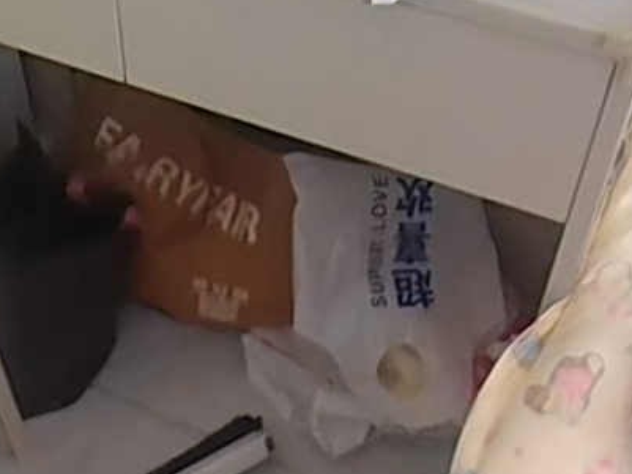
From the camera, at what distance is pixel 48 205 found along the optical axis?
1198 mm

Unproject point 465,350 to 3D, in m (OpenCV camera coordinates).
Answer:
(0.197, 0.149, 1.247)

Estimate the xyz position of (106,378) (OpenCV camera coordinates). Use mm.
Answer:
(-300, 203, 1368)

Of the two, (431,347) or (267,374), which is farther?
(267,374)

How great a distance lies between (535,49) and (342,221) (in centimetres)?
58.9

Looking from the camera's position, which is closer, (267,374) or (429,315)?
(429,315)

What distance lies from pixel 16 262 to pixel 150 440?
32.7 cm

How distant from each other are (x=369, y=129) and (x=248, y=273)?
60.1cm

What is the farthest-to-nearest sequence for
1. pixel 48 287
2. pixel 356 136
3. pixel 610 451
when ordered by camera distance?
pixel 48 287 → pixel 356 136 → pixel 610 451

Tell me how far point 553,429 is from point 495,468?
0.051m

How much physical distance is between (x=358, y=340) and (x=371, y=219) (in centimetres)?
15.9

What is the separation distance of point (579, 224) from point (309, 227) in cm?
53.3

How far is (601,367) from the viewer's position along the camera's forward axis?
0.700m

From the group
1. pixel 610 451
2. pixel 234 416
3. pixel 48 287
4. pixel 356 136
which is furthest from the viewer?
pixel 234 416

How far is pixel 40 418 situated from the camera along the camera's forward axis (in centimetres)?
130.5

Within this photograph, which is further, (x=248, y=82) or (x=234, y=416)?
(x=234, y=416)

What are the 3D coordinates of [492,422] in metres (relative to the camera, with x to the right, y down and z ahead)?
(0.129, 0.136, 0.693)

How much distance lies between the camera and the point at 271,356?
1.357 metres

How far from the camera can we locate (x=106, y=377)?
1370 mm

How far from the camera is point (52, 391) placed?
128.2 centimetres

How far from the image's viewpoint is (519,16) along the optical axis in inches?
25.05

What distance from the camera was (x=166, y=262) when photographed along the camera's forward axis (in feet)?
4.419

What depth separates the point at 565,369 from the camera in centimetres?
70.7
